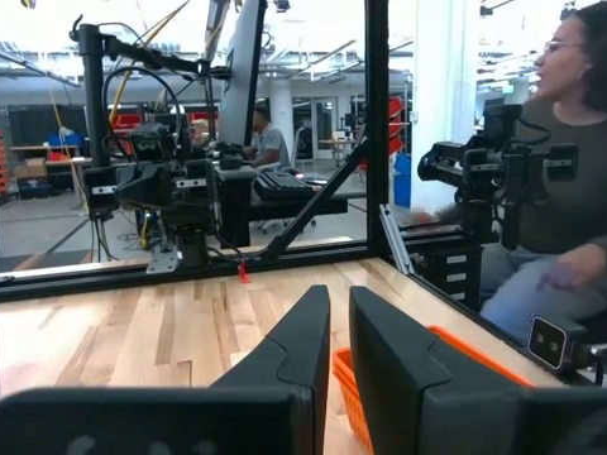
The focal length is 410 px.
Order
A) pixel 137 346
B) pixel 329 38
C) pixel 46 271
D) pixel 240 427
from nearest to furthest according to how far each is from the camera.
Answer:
pixel 240 427 → pixel 137 346 → pixel 46 271 → pixel 329 38

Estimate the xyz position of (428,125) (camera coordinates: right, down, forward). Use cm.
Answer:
(99.3, -81.1, 326.6)

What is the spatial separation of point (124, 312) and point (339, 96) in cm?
372.3

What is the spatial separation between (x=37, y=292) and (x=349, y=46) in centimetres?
375.6

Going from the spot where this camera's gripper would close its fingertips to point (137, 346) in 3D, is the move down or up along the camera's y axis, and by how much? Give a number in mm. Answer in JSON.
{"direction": "down", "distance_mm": 105}

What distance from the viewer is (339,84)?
3.884 metres

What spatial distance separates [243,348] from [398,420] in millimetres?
370

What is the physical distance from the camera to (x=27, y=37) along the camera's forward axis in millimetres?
3562

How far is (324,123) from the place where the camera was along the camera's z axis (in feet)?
12.987

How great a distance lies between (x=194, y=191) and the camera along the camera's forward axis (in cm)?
55.5

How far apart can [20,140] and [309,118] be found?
2.711m

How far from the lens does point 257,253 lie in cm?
62.7

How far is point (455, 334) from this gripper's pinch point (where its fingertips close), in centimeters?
35.7

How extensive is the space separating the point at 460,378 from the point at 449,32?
3413 mm

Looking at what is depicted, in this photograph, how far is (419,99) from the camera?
3.230 m

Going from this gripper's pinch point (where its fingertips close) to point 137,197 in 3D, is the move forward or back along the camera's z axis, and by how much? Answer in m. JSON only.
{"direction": "forward", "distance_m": 0.390}

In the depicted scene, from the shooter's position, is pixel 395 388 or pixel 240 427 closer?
pixel 240 427

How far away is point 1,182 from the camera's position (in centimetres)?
377.1

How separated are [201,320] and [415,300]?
0.835ft

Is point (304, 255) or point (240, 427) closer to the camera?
point (240, 427)

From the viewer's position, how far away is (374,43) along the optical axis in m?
0.667

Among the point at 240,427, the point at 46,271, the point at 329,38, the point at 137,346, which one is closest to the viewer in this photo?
the point at 240,427

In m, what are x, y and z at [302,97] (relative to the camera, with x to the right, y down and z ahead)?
(-0.005, -1.225, 3.881)

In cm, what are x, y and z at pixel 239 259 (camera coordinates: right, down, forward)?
(-9.5, 4.8, 61.2)

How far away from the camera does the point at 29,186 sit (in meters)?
3.863

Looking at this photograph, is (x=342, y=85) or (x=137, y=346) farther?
(x=342, y=85)

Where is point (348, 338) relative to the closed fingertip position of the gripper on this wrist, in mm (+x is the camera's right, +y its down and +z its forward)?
(38, 96, 320)
